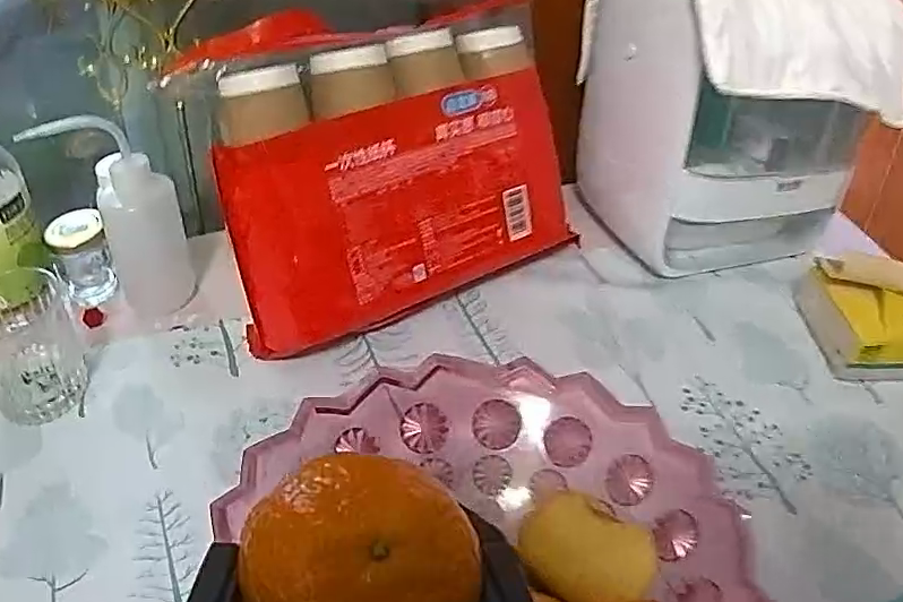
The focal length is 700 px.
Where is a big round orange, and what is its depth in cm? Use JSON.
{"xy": [355, 559], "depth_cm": 9.5}
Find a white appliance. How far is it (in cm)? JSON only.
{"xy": [739, 58], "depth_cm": 38.2}
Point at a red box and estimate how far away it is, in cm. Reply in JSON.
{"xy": [355, 222], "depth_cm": 46.2}
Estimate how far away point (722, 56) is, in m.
0.378
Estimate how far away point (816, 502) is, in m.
0.394
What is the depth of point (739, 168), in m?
0.474
